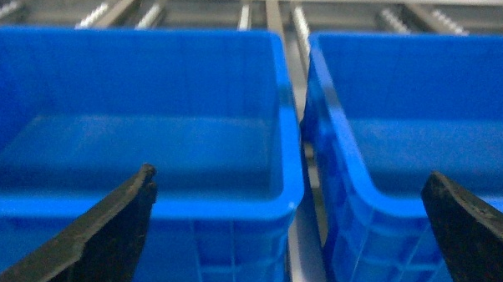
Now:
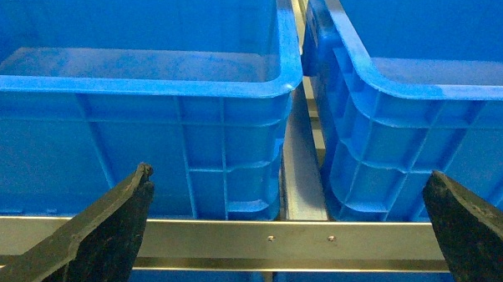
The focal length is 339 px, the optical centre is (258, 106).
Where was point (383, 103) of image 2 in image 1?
[377, 215]
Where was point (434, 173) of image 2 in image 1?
on the gripper
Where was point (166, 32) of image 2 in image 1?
[175, 101]
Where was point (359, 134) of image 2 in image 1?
[358, 233]
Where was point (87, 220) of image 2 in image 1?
on the gripper
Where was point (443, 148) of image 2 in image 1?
[436, 248]
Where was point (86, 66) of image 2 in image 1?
[99, 135]
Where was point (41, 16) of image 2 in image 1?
[58, 89]
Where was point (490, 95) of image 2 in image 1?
hidden
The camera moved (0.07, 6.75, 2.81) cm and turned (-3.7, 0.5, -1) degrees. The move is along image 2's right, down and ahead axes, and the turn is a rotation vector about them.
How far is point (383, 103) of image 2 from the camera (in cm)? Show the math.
Match in image 1: (377, 215)
Lens distortion: small
Without the rotation = (377, 215) rotated by (3.7, -0.5, 1) degrees = (370, 193)
Disparity in y = 193 - 103 = 90 px
Pixels from centre = 193 - 106 = 87 px
Depth = (focal length * move down - pixels from centre * move ahead) / disparity = (339 * 6.75 - 87 * 2.81) / 90 = (2288.25 - 244.47) / 90 = 2043.78 / 90 = 22.7 cm
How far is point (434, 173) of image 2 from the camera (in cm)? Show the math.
Match in image 1: it moves with the camera, so can't triangulate
Depth by eye: about 9.7 cm
